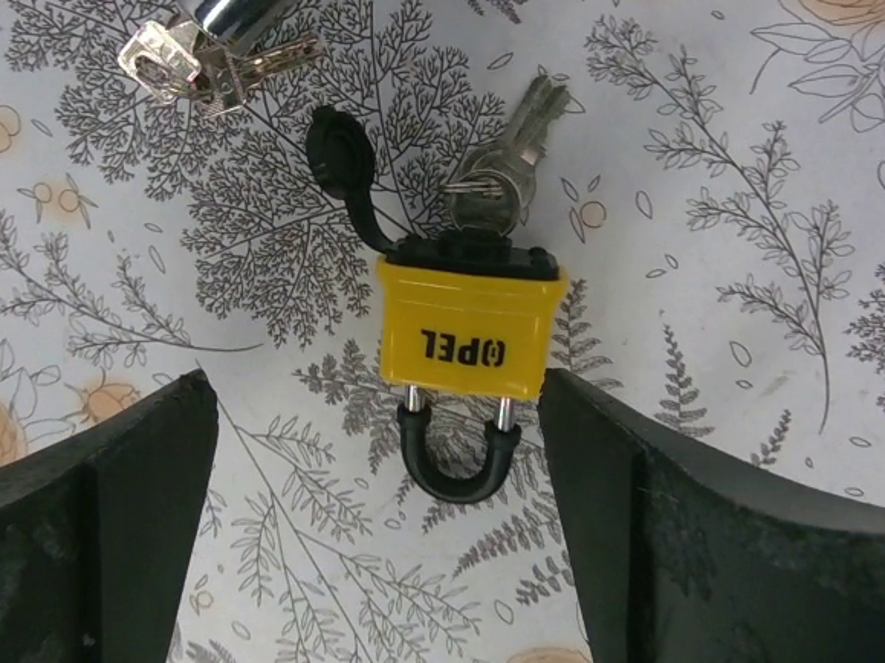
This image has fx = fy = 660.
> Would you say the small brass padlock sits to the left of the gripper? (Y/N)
N
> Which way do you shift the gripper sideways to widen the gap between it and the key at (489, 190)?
left
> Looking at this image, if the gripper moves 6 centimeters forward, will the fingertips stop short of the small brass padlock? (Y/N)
N
